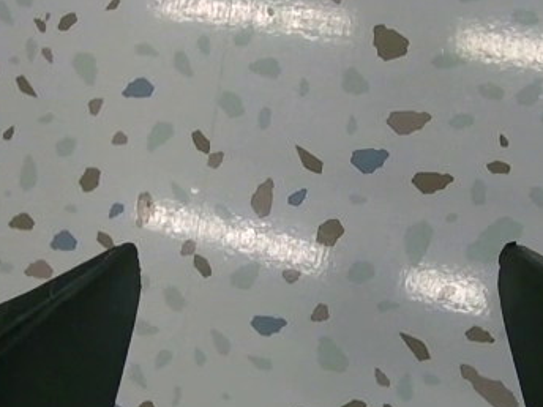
(1) Let me know the depth of the spot at 180,70. Give it in millimetres.
Solution: 334
(2) How far do you reckon the spot at 217,262 is from the spot at 180,70, in millimetres?
Solution: 105
(3) Any idea how far the spot at 247,275 is from the spot at 474,199, in millimetres?
Solution: 124
(4) Need the camera-distance difference: the spot at 163,286 minus the spot at 474,199. Give it in millimetres.
Solution: 70
(5) Camera-to-spot at 217,262 range, in millimetres?
Solution: 338
(6) How far does the camera sit from the spot at 247,275, in millimetres?
Solution: 332
(7) Along the viewing direction, how far away is the spot at 153,268, in millimetres?
Solution: 353
